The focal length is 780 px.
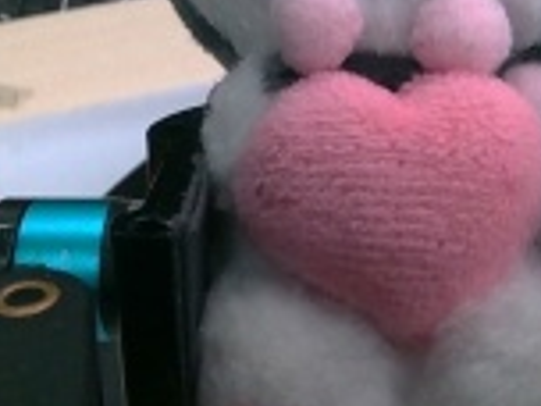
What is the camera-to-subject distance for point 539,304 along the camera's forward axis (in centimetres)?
8.1

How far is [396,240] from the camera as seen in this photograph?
0.077 m

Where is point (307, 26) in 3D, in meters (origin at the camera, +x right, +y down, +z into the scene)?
(0.004, -0.019, 0.082)

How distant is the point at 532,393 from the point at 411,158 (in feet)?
0.085

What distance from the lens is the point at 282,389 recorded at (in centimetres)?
8.0

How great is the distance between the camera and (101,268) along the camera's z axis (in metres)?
0.082

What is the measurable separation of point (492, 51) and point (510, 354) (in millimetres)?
32

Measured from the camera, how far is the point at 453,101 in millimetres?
80

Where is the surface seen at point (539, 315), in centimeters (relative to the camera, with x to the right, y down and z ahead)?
(2.8, 1.1, 8.0)

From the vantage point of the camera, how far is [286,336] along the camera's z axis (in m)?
0.081

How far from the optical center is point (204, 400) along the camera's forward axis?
3.32 inches

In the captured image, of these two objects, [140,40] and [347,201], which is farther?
[140,40]

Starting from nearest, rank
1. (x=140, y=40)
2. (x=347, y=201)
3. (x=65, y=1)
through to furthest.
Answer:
(x=347, y=201), (x=140, y=40), (x=65, y=1)

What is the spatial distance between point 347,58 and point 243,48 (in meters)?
0.013

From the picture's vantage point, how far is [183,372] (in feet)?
0.266

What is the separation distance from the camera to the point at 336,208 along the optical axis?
78mm

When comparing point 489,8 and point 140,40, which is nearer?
point 489,8

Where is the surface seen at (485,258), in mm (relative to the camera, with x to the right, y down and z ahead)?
(22, 6, 80)

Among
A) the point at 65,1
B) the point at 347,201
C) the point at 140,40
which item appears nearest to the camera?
the point at 347,201

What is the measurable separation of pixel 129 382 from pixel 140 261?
0.013m

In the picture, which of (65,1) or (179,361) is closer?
(179,361)

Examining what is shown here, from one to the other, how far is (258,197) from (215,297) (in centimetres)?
1.3
